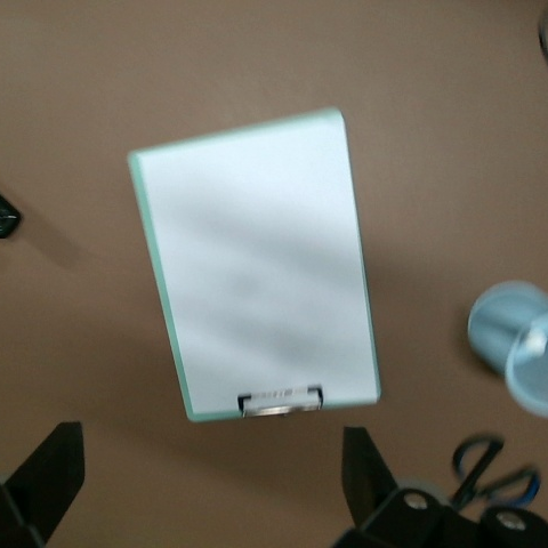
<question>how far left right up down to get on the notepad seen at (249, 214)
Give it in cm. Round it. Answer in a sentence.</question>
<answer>The horizontal and vertical correction to target the notepad is 2 cm right and 9 cm up.</answer>
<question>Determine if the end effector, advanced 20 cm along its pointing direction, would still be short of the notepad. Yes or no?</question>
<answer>yes</answer>
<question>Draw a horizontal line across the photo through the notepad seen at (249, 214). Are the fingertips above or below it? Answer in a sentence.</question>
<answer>In the photo, the fingertips are below the notepad seen at (249, 214).</answer>
